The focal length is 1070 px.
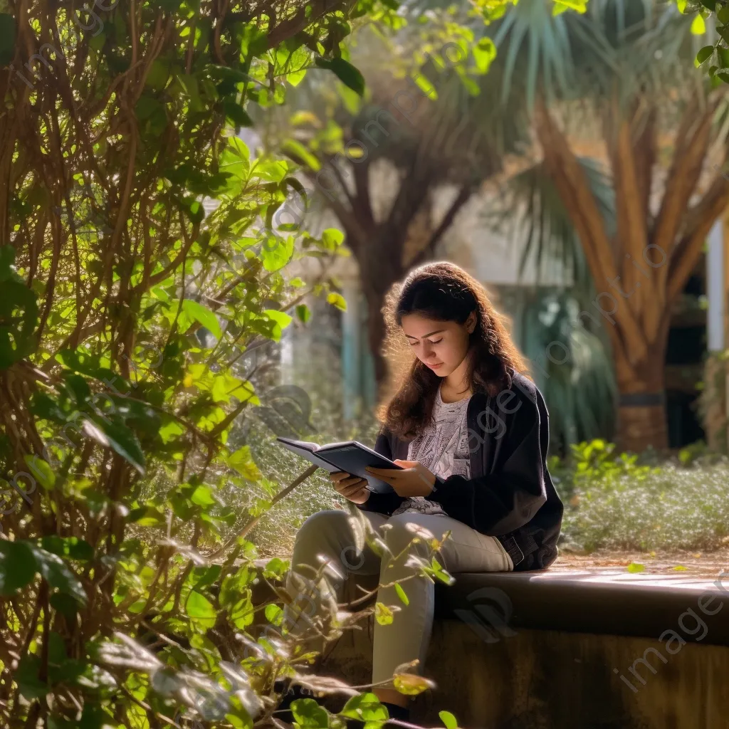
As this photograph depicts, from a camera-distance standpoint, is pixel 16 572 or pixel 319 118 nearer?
pixel 16 572

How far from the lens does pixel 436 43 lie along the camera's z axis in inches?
258

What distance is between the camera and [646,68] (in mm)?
8102

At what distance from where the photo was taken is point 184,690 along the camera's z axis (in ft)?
4.71

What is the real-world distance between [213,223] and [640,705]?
4.65ft

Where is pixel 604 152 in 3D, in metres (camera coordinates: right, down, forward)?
(2.83, -2.49, 12.56)

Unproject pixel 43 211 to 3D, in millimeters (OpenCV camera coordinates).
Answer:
(-521, -249, 1732)

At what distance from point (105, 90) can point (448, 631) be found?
1554 millimetres

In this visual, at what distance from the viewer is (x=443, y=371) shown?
3.00 metres

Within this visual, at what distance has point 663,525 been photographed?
441 centimetres

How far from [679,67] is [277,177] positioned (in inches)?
265

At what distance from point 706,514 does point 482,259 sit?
10.4 meters

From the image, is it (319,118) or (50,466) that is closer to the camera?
(50,466)

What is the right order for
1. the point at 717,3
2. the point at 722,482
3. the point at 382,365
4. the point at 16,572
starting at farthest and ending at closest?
the point at 382,365
the point at 722,482
the point at 717,3
the point at 16,572

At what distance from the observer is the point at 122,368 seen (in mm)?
1709

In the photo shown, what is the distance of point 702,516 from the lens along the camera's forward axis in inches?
175

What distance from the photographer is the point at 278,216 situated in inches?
100

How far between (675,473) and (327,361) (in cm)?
703

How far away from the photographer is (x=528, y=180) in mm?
10133

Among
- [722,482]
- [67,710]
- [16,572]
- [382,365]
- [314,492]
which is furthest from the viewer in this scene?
[382,365]

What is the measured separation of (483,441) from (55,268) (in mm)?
1443

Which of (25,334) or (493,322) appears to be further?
(493,322)

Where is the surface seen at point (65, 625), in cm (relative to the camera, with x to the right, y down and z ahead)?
(-46, 40, 166)
